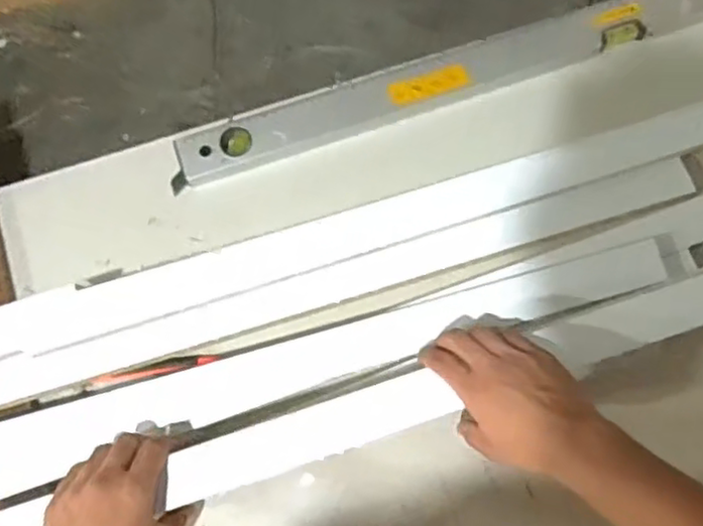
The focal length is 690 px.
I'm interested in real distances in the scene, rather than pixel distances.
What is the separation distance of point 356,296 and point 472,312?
4.54 inches

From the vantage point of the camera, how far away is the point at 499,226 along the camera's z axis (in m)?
0.662

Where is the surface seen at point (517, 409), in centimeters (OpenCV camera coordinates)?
(13.4, 11.8, 53.8)

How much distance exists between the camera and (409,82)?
0.738 meters

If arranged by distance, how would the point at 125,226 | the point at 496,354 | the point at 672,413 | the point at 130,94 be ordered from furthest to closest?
the point at 130,94
the point at 125,226
the point at 672,413
the point at 496,354

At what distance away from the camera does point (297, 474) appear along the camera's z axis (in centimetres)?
64.8

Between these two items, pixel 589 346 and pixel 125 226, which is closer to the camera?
pixel 589 346

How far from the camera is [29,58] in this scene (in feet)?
5.725

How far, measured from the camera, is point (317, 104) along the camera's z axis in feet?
2.433

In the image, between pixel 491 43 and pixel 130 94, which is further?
pixel 130 94

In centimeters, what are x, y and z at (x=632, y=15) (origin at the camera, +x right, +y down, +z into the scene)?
(30.5, -26.8, 73.5)

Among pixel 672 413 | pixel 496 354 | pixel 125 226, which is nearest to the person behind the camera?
pixel 496 354

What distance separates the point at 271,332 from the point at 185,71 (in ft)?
3.994

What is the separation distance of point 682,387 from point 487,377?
0.232m

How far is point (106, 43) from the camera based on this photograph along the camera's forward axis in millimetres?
1764

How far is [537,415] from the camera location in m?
0.526

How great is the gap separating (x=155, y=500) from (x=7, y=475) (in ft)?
0.512

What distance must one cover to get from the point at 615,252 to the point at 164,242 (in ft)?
1.495

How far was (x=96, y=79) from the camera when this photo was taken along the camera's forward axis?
1744 mm

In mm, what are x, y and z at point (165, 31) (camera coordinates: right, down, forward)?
(-450, -565, 1769)

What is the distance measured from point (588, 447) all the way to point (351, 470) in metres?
0.244

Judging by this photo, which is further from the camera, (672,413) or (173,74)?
(173,74)

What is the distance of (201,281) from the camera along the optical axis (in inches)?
25.12
